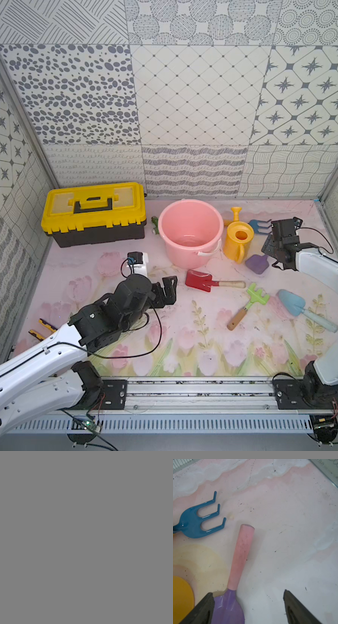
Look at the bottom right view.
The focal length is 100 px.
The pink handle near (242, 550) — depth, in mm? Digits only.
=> 155
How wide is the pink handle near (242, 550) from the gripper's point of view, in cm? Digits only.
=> 2.3
